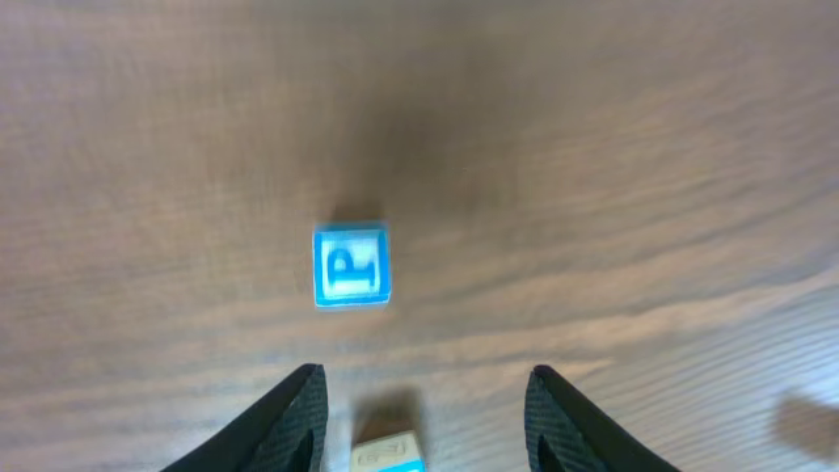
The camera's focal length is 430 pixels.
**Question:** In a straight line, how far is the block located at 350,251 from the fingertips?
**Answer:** 8.7 cm.

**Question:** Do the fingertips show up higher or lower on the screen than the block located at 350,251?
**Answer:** Lower.

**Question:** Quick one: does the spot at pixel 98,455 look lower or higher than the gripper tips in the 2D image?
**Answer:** Lower.

